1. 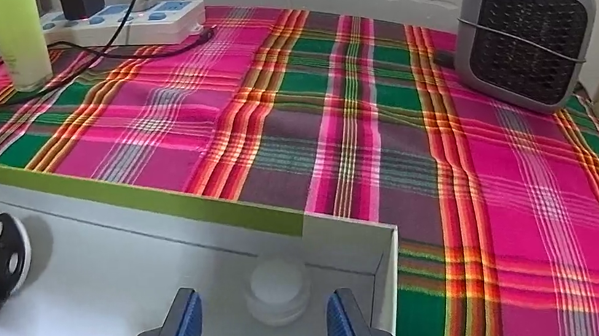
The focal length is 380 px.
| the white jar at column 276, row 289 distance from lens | 5.8 inches |
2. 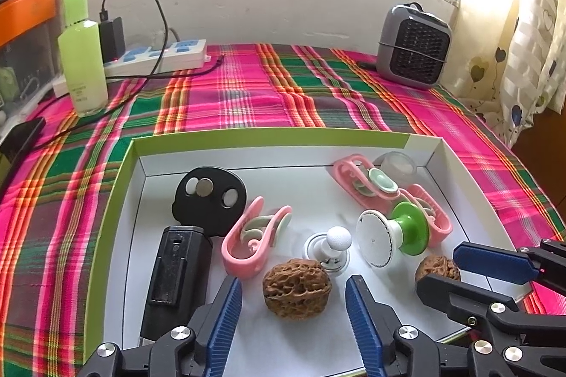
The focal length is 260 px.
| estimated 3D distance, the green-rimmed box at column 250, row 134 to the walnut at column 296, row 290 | 4.1 inches |
